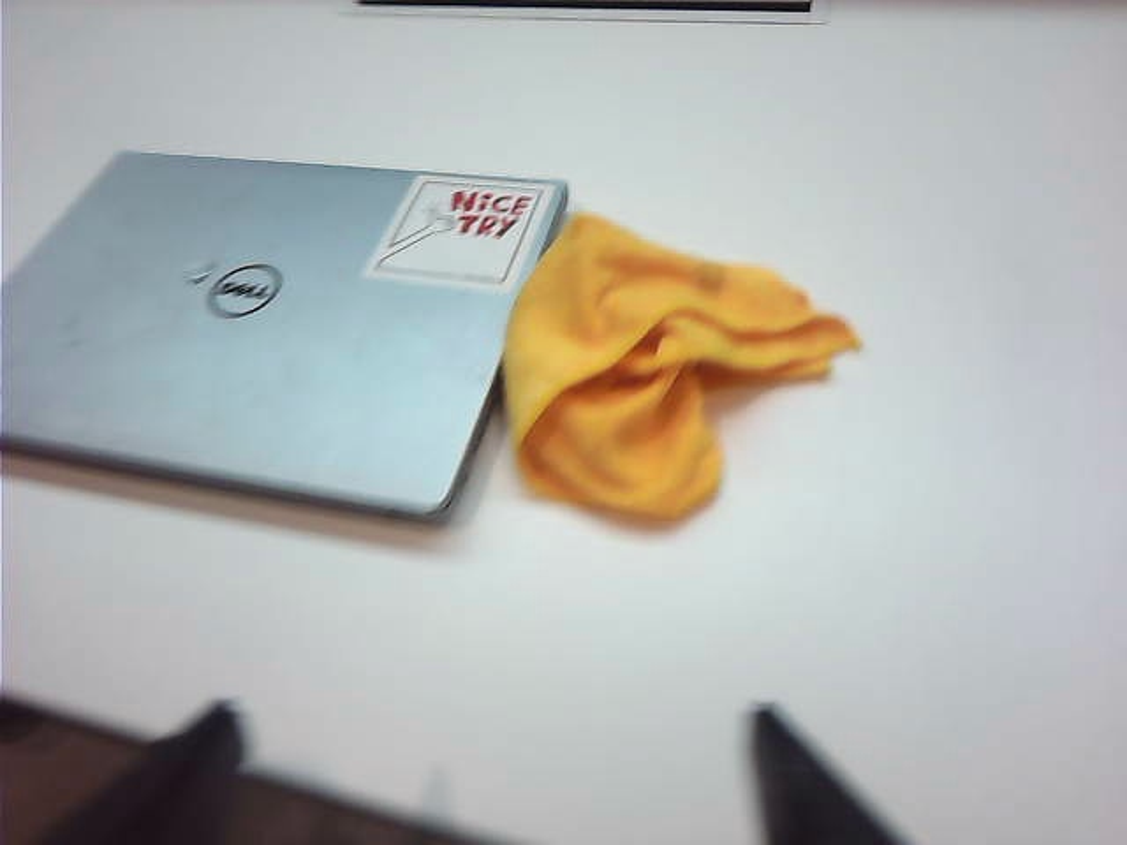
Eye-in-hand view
What's the z-distance of the round dark logo from the camera?
1: 75.2 cm
2: 45.6 cm
3: 16.8 cm
4: 27.7 cm
2
How wide should I open the fingers to get around the round dark logo?
1: 1.2 cm
2: 1.8 cm
3: 4.1 cm
4: 2.7 cm
3
